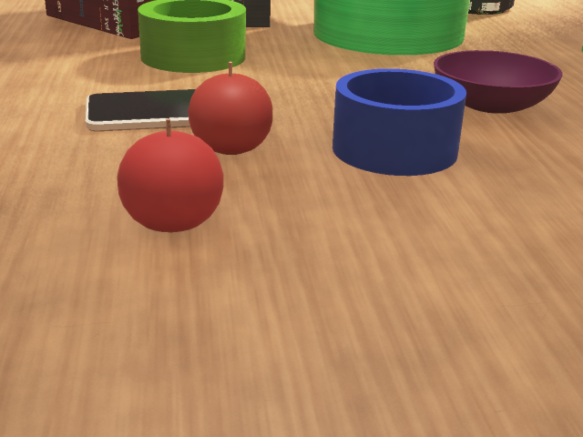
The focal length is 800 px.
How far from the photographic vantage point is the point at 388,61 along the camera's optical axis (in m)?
0.80

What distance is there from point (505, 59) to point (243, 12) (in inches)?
9.69

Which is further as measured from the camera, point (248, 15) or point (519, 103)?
point (248, 15)

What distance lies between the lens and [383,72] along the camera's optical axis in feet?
1.98

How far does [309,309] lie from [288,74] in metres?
0.39

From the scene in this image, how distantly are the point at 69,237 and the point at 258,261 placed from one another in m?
0.11

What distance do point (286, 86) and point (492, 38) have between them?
0.953ft

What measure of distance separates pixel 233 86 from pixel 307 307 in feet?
0.66

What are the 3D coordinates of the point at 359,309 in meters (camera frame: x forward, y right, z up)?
(0.404, 0.034, -0.046)

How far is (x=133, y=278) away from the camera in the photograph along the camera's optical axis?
1.392 ft

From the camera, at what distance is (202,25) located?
2.393ft

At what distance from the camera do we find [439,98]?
0.59 metres

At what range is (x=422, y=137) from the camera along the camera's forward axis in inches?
21.27

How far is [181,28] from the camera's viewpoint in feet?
2.39

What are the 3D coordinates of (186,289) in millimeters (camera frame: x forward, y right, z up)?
(416, -55, -37)

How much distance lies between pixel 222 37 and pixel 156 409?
1.575 feet

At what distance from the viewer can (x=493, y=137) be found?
2.040ft

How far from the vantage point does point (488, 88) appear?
633 millimetres

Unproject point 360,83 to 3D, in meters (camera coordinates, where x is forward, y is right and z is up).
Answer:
(0.597, 0.051, 0.101)
